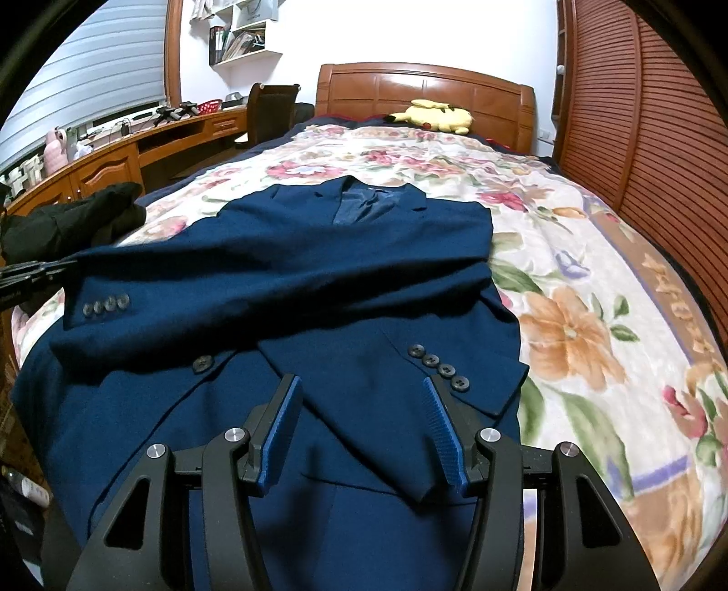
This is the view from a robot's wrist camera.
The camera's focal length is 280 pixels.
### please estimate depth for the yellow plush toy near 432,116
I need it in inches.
Roughly 50.3 in.

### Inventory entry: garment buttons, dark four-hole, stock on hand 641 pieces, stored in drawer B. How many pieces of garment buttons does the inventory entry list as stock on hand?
641 pieces

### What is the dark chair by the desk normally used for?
It is used for sitting on.

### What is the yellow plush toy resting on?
The bed

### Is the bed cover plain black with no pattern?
No, it is light-coloured with a floral pattern.

